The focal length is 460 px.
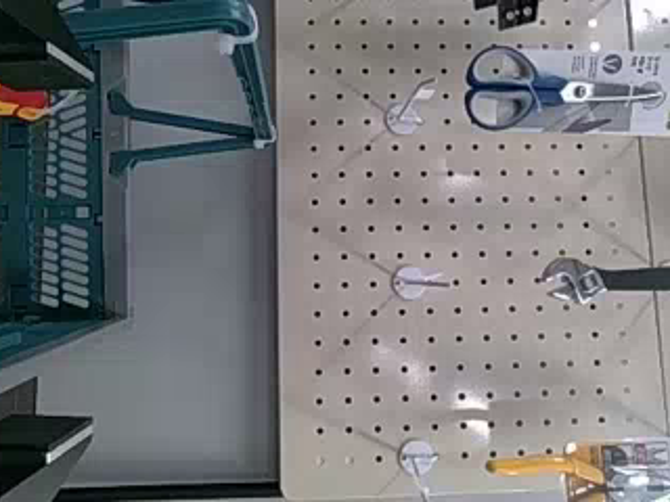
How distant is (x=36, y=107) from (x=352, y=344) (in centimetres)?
34.2

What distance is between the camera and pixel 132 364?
0.472m

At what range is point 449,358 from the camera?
1.535 ft

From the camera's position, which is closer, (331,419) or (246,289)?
(331,419)

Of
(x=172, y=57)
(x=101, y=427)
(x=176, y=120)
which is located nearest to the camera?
(x=176, y=120)

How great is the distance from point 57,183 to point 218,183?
7.23 inches

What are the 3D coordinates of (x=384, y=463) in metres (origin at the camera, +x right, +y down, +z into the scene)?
(0.049, 0.213, 0.452)

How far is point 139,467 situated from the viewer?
0.461m

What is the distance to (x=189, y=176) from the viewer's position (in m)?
0.498

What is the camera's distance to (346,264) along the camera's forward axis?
1.544ft

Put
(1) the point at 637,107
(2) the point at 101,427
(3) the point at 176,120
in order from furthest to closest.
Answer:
(2) the point at 101,427 → (1) the point at 637,107 → (3) the point at 176,120

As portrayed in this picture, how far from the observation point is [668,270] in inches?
15.79

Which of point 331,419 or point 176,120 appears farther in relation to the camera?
point 331,419

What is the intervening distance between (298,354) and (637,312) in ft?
1.178

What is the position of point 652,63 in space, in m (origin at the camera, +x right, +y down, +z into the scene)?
(0.282, -0.167, 0.414)

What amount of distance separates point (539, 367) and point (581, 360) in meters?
0.045

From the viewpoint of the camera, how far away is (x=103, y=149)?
0.333 metres

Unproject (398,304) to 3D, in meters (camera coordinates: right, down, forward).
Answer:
(0.065, 0.055, 0.470)

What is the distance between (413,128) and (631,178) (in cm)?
24.3

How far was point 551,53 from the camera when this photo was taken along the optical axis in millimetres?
416

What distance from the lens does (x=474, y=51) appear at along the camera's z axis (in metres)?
0.507

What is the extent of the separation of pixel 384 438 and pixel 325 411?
65 millimetres

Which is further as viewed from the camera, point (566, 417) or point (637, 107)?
point (566, 417)
